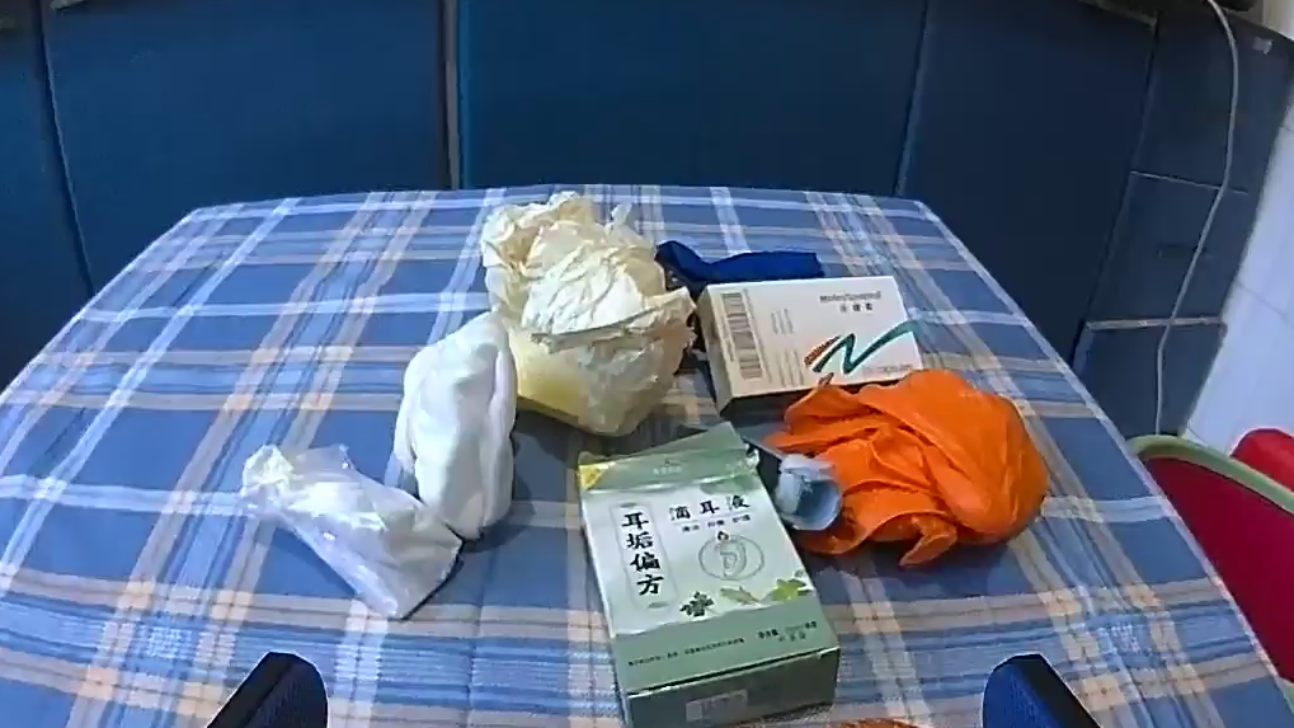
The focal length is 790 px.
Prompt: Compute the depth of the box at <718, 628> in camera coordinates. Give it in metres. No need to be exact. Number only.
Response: 0.20

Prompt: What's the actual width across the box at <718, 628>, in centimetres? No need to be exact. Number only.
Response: 6

